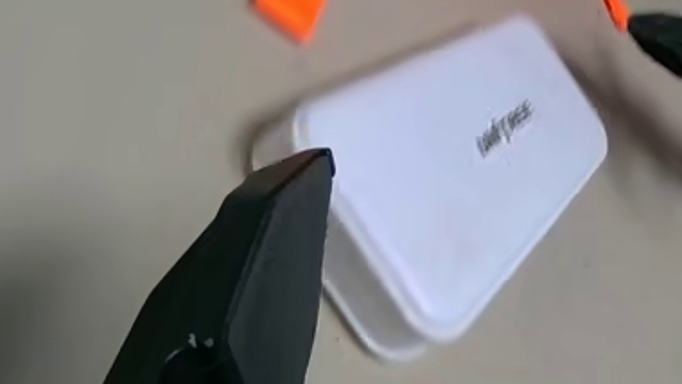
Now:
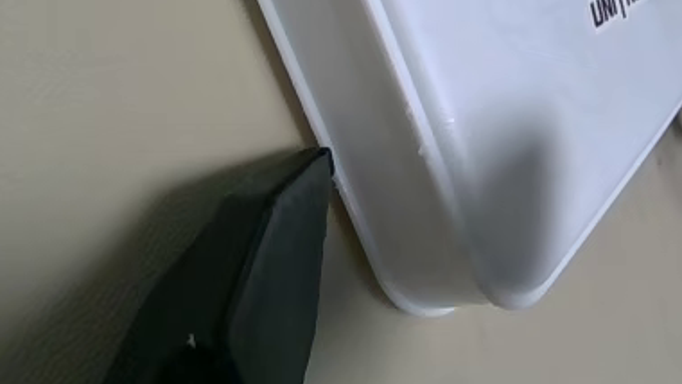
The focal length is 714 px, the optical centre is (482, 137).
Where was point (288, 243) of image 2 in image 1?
on the gripper
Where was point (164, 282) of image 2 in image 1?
on the gripper
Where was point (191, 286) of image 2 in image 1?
on the gripper
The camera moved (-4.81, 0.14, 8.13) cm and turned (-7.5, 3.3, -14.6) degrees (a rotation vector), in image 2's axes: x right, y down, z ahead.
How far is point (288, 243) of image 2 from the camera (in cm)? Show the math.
Match in image 1: it moves with the camera, so can't triangulate
Estimated depth ≈ 10.1 cm
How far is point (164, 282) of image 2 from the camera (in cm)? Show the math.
Match in image 1: it moves with the camera, so can't triangulate
Estimated depth ≈ 8.5 cm
